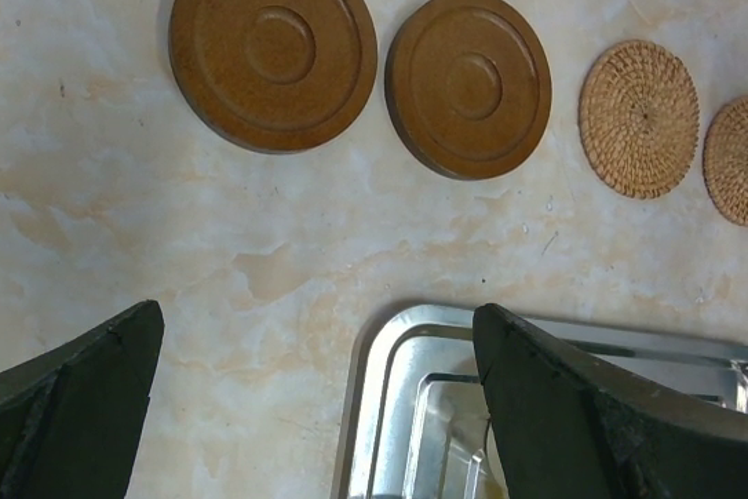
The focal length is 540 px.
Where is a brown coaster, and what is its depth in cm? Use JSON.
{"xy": [272, 31], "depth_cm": 27.6}
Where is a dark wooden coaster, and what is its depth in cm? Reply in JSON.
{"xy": [467, 68], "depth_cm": 31.5}
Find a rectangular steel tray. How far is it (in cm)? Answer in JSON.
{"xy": [412, 375], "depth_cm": 31.1}
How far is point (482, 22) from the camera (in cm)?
31.5
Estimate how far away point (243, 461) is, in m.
0.285
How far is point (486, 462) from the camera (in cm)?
33.5
